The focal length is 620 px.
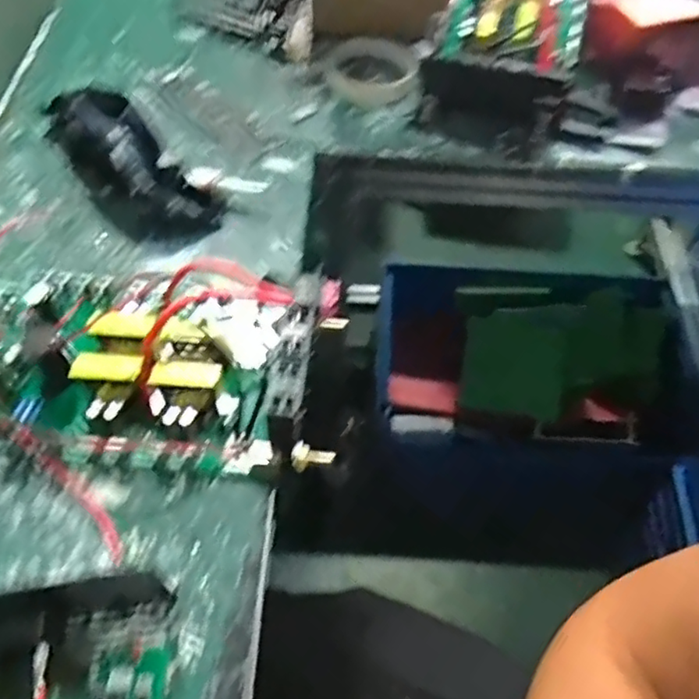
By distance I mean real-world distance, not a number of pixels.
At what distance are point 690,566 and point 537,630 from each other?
0.846 metres

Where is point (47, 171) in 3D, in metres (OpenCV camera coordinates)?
(-0.255, -0.150, 0.519)

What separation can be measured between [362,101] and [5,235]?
0.332 meters

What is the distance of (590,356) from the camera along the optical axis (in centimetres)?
110.4

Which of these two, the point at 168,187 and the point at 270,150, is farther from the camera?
the point at 270,150

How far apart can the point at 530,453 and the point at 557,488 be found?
0.069 meters

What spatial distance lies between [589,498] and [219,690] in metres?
0.817

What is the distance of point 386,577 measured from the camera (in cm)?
109.9

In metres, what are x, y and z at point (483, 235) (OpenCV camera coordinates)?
(0.317, -0.269, 1.461)

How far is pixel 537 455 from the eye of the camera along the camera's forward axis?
1.030 metres

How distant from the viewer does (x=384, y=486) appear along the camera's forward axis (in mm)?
1116

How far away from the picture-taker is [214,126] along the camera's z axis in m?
0.549

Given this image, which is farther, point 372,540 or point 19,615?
point 372,540

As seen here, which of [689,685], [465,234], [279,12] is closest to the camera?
[689,685]

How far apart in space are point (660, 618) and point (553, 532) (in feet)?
2.591

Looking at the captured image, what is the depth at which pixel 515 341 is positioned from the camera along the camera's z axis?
1.069 m

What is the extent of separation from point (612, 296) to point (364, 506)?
22.79 inches

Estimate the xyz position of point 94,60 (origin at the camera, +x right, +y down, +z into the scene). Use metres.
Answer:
(-0.254, -0.287, 0.612)

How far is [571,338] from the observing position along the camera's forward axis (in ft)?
3.629

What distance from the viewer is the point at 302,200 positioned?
522 mm

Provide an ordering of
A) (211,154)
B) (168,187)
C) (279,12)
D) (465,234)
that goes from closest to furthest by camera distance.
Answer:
(168,187) → (211,154) → (279,12) → (465,234)

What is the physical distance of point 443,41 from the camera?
603 mm
